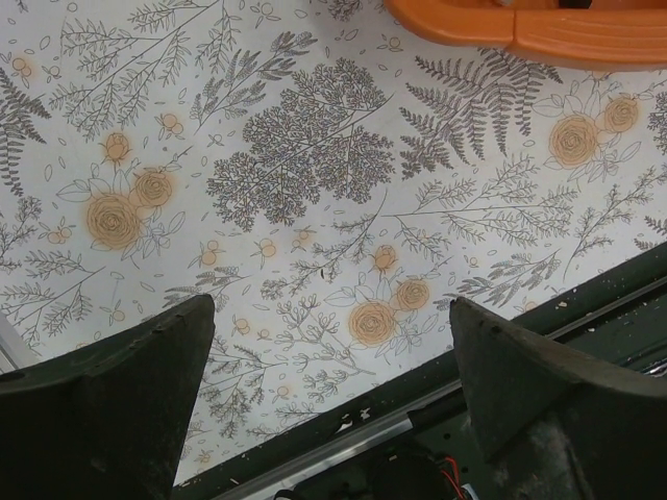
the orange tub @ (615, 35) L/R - Right.
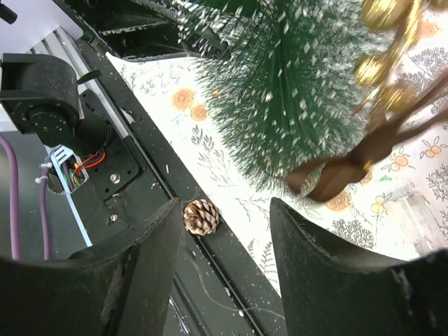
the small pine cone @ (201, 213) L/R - Left.
